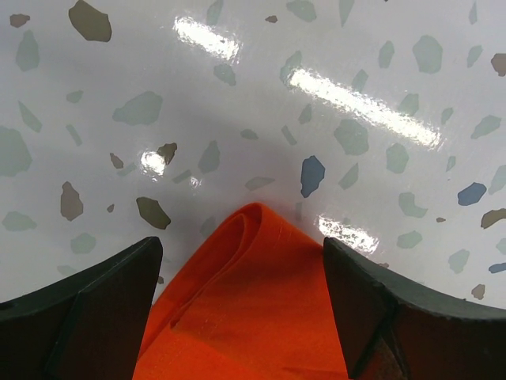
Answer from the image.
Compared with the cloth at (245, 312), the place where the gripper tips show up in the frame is higher.
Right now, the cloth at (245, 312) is 4.3 centimeters from the gripper tips.
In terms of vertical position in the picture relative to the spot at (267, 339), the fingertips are further up.
